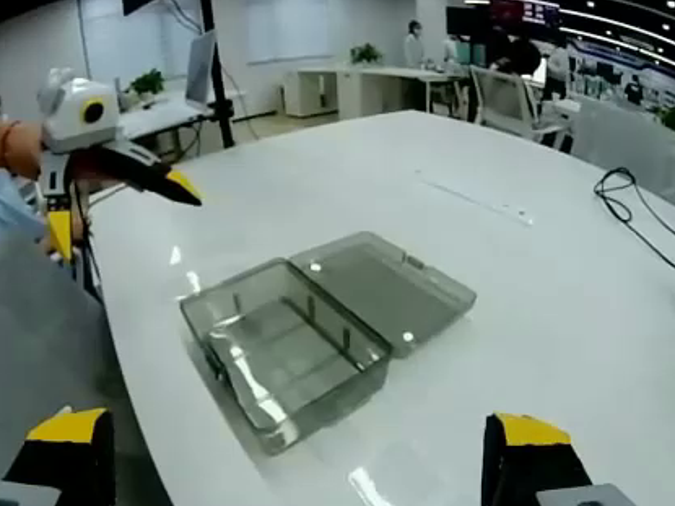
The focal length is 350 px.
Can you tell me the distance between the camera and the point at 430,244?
0.444m

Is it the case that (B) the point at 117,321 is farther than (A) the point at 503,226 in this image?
No

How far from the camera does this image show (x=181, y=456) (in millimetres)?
204

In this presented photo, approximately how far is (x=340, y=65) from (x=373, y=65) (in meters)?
0.427

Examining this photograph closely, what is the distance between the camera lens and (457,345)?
29.9 cm

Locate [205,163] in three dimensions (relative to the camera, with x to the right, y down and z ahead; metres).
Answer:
(-0.322, -0.225, 0.789)

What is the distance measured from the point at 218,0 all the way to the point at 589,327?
547.7 cm

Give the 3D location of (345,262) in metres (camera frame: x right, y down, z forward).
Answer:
(0.009, 0.010, 0.369)

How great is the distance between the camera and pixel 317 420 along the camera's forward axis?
0.723 ft

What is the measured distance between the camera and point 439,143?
2.809ft

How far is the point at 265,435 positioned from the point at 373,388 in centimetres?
9.8

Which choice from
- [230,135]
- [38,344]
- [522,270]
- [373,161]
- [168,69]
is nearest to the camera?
[38,344]

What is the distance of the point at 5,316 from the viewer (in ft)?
0.629

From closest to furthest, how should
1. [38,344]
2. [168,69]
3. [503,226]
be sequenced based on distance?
1. [38,344]
2. [503,226]
3. [168,69]

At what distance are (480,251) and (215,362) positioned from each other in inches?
13.82

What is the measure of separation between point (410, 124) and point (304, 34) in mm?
4779

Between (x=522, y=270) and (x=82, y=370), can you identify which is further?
(x=522, y=270)

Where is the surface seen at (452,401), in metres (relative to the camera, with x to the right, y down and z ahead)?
(0.096, 0.117, 0.249)

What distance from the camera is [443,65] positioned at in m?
3.594

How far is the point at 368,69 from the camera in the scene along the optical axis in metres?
3.685

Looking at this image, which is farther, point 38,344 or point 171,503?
point 38,344

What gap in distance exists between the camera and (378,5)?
509.3 cm

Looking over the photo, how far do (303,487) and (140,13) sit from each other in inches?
212.70
